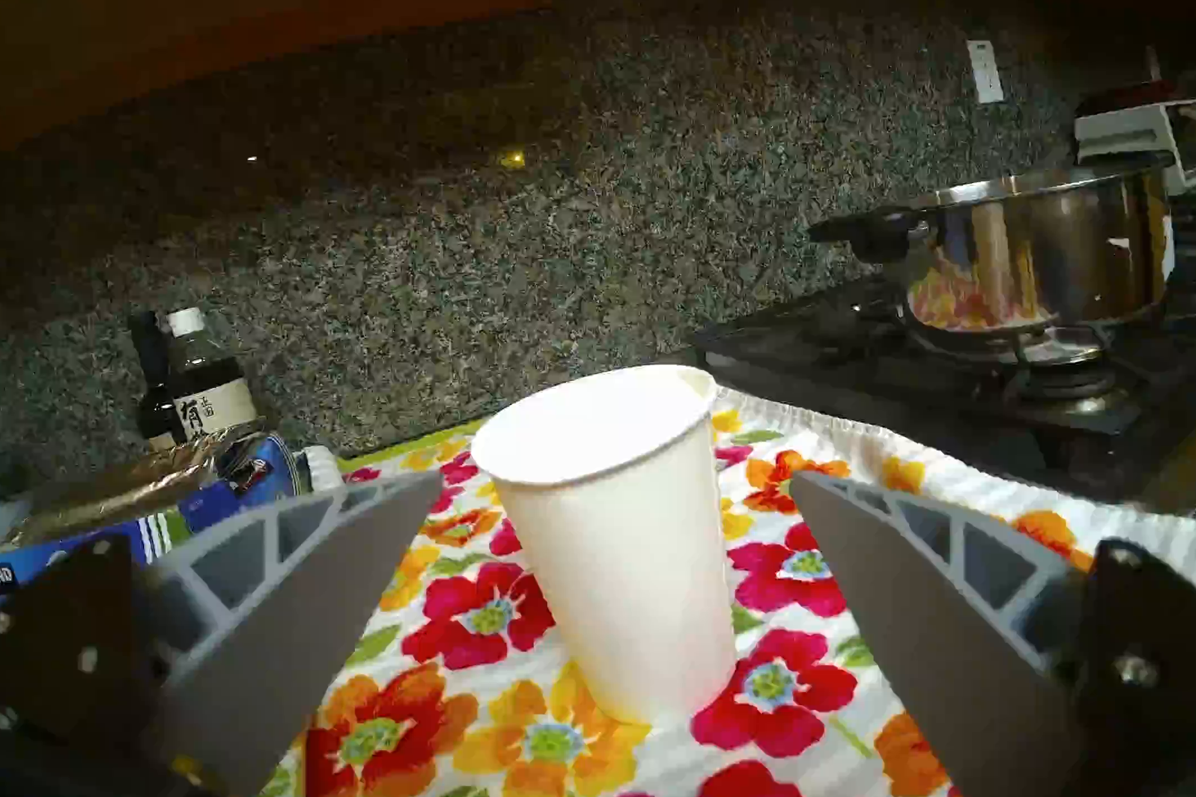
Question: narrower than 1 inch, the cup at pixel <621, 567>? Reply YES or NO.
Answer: NO

